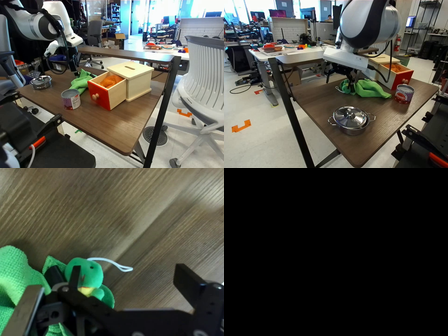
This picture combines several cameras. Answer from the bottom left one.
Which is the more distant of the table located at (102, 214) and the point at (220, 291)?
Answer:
The table located at (102, 214)
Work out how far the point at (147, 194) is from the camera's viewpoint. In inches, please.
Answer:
7.2in
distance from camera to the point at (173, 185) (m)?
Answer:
0.185m
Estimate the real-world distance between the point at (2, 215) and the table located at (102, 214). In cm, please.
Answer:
9.7cm
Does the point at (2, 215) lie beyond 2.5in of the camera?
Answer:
Yes
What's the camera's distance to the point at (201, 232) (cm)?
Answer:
21.5cm
